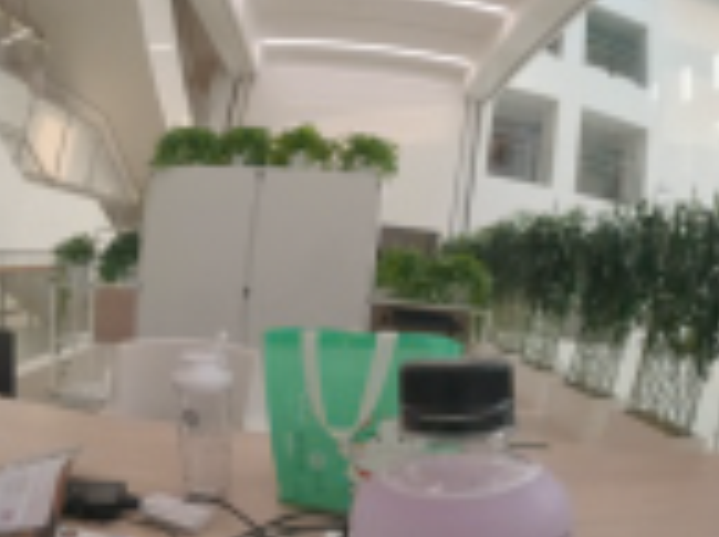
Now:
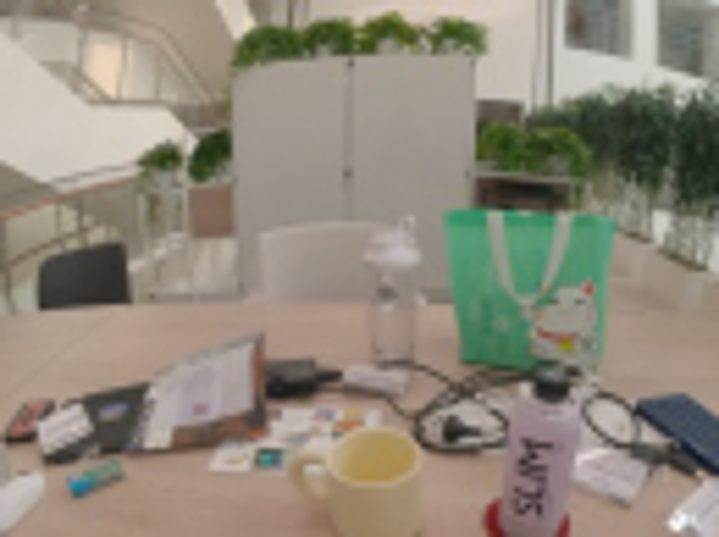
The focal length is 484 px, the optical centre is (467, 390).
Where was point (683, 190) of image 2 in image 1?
[588, 317]
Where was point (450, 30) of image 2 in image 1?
[361, 147]
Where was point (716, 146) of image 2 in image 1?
[622, 268]
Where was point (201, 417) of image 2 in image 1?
[5, 524]
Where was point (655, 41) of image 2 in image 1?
[575, 167]
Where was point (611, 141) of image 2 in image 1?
[519, 269]
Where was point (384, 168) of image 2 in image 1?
[282, 289]
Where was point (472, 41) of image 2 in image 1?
[381, 160]
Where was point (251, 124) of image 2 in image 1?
[161, 228]
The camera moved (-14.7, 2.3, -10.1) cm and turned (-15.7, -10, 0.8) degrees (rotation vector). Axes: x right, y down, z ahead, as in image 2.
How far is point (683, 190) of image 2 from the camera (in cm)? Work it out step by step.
Match in image 1: (588, 317)
Lens distortion: too large to triangulate
Depth ≈ 340.2 cm
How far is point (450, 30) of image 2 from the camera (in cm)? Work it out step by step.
Match in image 1: (361, 147)
Lens distortion: too large to triangulate
Depth ≈ 247.2 cm
